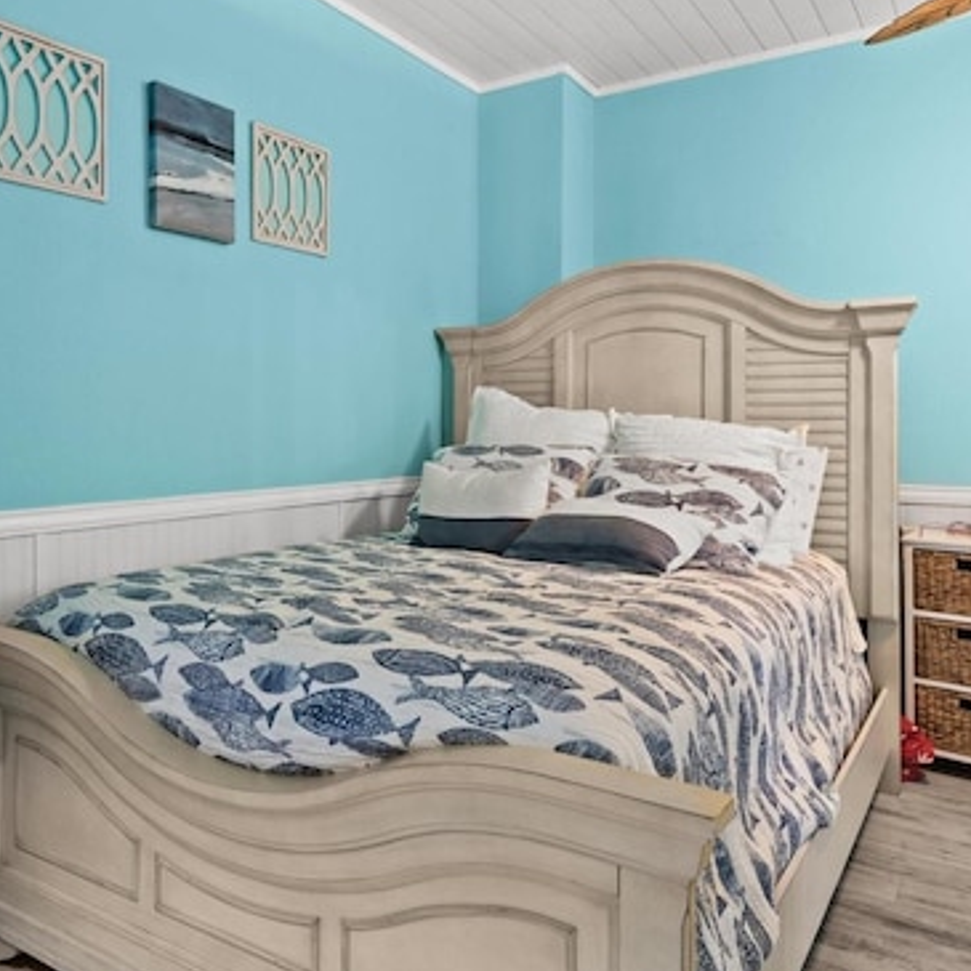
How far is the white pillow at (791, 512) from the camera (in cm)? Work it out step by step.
Edges: (810, 444), (781, 565)
Physical span: about 38.6 cm
Apparent span = sqrt((810 - 781)^2 + (565 - 444)^2) = 124 px
Focal length: about 910 px
Distance = focal length * physical span / apparent span = 910 * 38.6 / 124 = 283.3 cm
